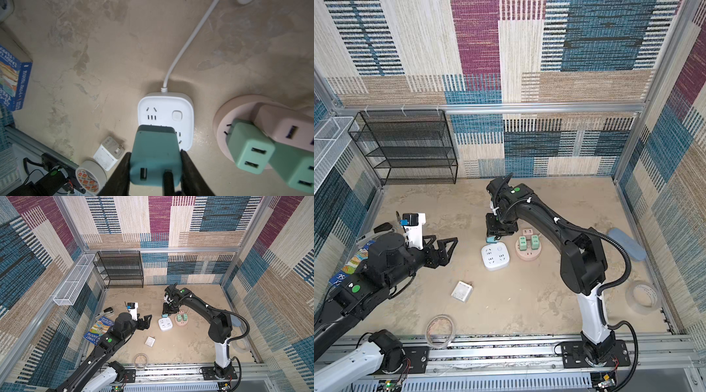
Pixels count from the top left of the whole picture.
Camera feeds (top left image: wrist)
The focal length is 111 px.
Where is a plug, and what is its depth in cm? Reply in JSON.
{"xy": [155, 147], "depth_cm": 9.1}
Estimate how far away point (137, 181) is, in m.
0.08
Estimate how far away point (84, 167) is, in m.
0.31
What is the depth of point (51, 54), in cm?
26.8
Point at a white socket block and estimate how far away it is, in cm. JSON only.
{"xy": [185, 105], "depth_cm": 17.1}
